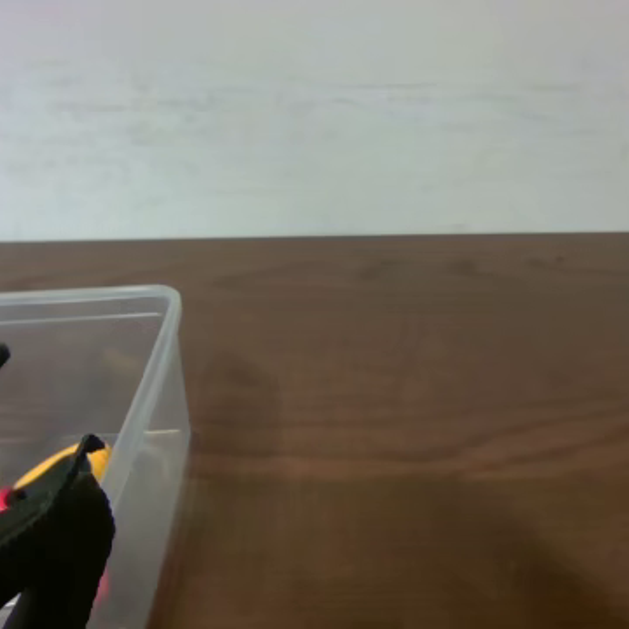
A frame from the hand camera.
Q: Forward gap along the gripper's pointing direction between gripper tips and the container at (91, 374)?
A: 21.5 cm
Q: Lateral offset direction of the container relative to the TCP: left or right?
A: left
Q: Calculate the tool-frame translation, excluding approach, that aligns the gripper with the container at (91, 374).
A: 16.9 cm left, then 10.1 cm down
